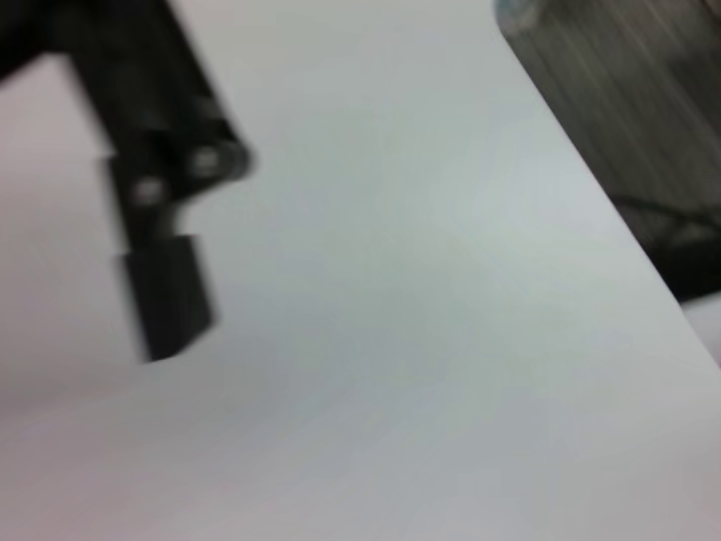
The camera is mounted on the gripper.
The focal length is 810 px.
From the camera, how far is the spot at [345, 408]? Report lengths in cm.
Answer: 27.1 centimeters
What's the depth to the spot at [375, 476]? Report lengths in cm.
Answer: 25.9 centimeters
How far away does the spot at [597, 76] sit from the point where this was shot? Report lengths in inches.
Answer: 51.6 inches
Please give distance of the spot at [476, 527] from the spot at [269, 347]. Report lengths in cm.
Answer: 9.1 centimeters
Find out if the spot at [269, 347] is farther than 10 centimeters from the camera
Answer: Yes
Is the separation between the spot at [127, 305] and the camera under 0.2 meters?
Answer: No
